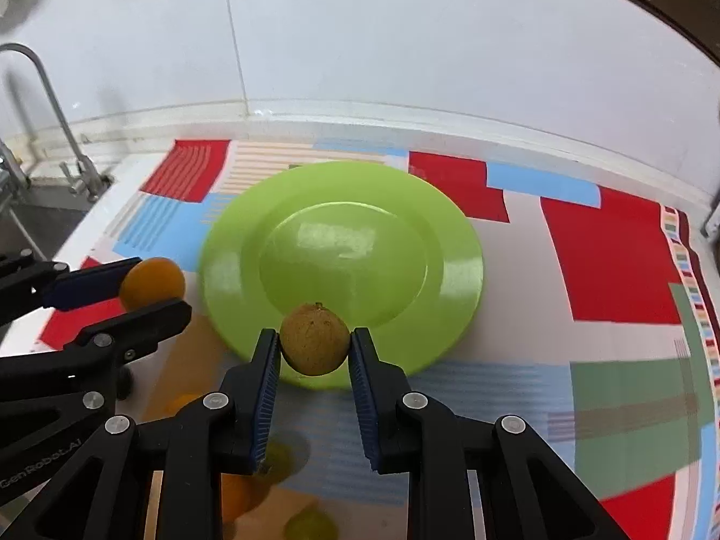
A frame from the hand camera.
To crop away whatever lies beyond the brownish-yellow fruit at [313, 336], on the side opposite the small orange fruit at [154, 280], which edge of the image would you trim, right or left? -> right
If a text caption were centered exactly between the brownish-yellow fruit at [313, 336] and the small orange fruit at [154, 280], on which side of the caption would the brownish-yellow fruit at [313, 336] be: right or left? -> right
